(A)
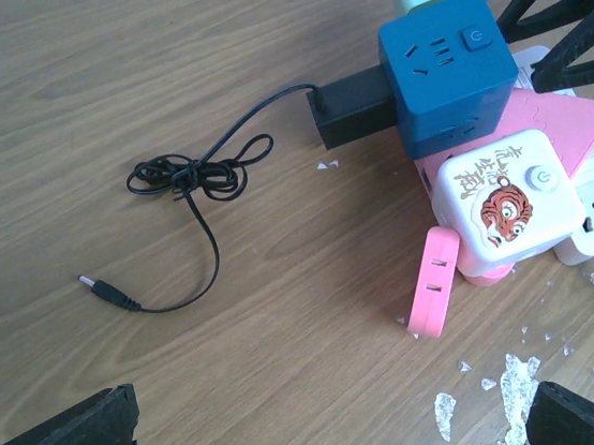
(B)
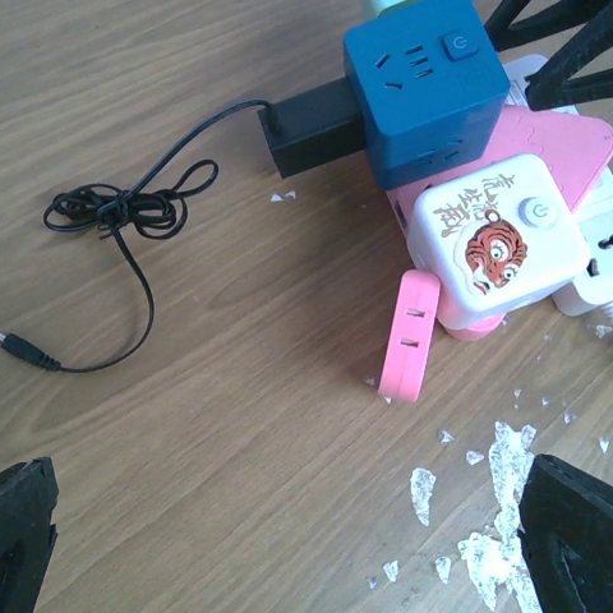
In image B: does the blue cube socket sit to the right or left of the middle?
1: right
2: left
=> 1
